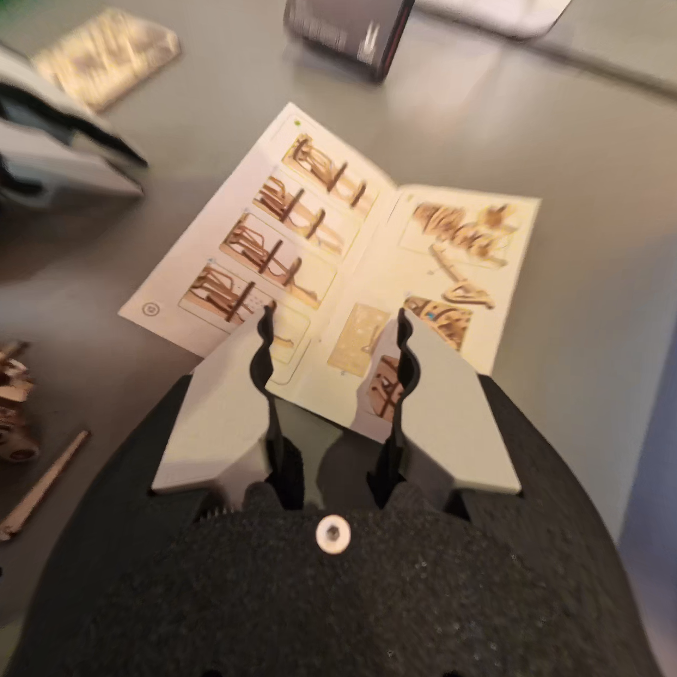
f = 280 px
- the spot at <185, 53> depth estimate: 0.266 metres
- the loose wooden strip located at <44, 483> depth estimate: 0.138 metres
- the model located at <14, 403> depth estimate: 0.140 metres
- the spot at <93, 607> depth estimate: 0.045 metres
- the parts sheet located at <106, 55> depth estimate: 0.261 metres
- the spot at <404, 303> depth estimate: 0.171 metres
